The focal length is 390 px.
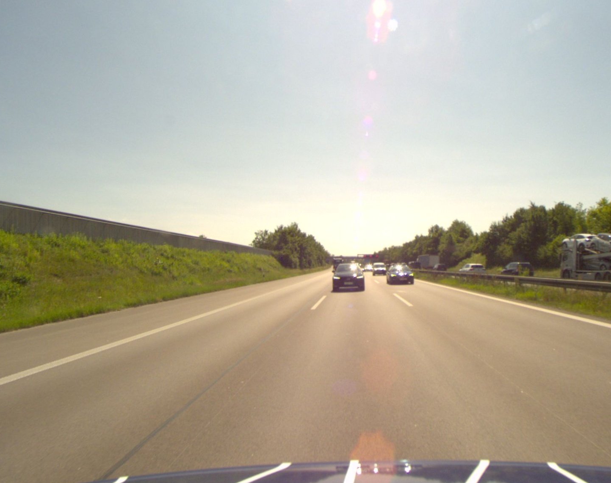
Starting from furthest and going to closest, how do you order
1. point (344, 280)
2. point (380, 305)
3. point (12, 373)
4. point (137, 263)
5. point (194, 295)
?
point (137, 263) → point (194, 295) → point (344, 280) → point (380, 305) → point (12, 373)

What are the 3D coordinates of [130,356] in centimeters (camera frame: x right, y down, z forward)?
(-342, 232, 805)

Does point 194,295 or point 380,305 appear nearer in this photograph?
point 380,305

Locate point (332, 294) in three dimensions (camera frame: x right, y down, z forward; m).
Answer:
(1.62, 2.99, 21.12)

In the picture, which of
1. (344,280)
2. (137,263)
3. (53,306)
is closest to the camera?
(53,306)

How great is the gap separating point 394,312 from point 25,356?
31.2 feet

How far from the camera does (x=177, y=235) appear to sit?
141 ft

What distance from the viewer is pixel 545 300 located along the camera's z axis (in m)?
5.04

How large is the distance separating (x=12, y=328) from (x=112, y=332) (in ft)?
10.6

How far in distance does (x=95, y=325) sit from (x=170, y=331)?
142 inches

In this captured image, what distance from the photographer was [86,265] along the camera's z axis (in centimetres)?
2496

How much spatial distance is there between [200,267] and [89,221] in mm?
11918

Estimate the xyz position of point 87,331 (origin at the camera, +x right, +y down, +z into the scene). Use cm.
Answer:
(-629, 268, 1211)

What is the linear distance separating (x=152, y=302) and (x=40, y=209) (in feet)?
36.2

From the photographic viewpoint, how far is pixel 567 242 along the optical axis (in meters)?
4.66

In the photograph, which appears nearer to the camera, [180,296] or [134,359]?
[134,359]

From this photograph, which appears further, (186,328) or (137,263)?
(137,263)

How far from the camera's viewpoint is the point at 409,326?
9622 mm

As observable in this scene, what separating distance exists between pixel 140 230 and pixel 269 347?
31.4 meters

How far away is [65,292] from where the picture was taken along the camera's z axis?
2001cm

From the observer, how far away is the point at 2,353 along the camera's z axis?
364 inches

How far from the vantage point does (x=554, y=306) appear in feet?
15.5

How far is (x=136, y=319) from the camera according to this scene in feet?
46.7
